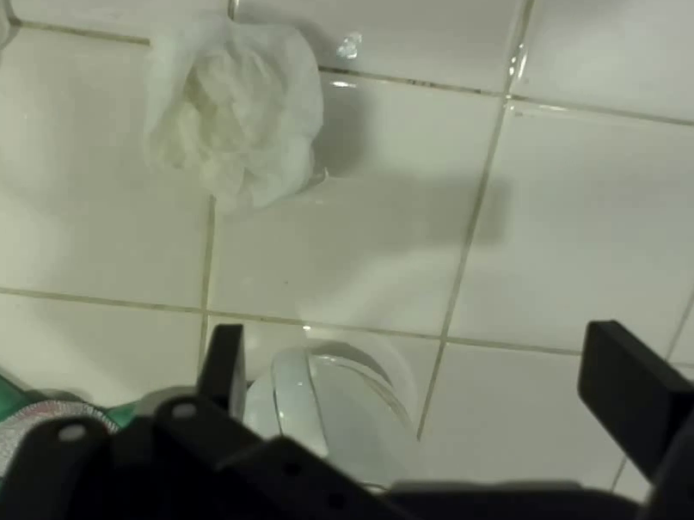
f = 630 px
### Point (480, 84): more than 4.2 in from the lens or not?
Yes.

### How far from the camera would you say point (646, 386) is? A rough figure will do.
14 cm.

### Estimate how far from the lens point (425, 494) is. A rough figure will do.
9 cm.

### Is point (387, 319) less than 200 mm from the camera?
No.

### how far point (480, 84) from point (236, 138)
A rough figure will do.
10 cm.

